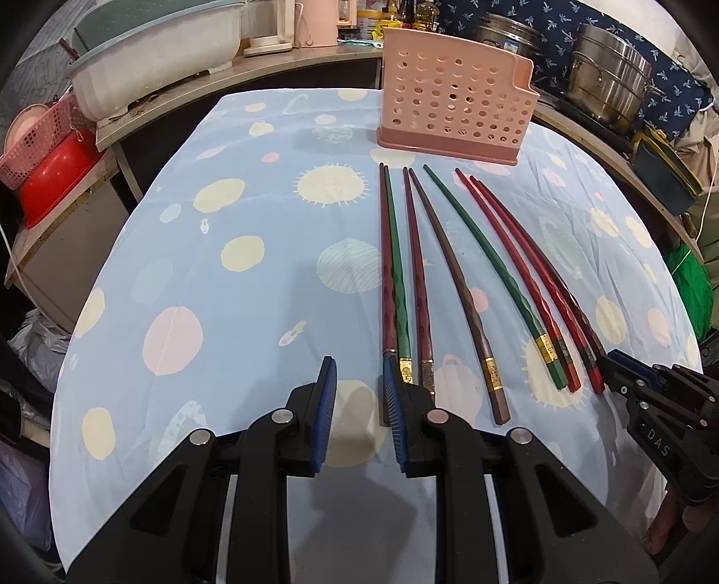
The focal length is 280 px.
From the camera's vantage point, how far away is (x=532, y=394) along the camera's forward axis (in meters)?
0.137

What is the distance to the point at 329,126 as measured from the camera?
312 millimetres

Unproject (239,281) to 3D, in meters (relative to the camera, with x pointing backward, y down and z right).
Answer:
(-0.172, -0.007, -0.080)

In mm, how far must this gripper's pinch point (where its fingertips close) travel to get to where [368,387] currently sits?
18

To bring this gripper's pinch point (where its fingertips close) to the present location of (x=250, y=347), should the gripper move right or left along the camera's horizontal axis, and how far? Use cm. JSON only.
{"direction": "left", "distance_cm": 6.2}

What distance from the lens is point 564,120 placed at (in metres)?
0.483

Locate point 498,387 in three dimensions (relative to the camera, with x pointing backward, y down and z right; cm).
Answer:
(-13.6, 5.4, 7.8)

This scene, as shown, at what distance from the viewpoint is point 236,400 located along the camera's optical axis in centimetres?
12.8

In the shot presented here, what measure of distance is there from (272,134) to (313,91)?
16.0 cm

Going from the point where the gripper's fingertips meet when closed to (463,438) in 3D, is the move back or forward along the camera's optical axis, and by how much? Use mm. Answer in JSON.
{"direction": "back", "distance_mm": 64}

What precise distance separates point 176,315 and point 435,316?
0.167m

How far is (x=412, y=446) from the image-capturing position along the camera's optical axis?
0.228ft

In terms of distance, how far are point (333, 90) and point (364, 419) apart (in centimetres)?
46.5

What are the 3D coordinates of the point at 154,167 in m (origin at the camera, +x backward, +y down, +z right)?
(-0.390, -0.245, -0.403)

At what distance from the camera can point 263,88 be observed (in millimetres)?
433

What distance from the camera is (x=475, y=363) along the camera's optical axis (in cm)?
14.9

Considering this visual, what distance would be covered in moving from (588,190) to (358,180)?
339 mm

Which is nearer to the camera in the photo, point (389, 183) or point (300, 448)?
point (300, 448)

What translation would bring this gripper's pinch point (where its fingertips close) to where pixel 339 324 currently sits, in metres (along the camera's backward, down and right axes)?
(-0.029, -0.016, -0.012)

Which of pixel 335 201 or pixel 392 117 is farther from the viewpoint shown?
pixel 392 117

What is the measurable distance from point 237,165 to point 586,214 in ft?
1.343

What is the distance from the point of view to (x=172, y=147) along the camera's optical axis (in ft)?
1.283

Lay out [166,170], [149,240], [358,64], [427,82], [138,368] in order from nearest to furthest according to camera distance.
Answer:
[138,368] < [149,240] < [427,82] < [166,170] < [358,64]

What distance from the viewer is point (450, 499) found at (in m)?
0.046

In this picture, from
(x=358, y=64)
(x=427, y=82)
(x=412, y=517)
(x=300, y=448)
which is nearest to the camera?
(x=300, y=448)

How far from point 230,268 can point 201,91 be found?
16.18 inches
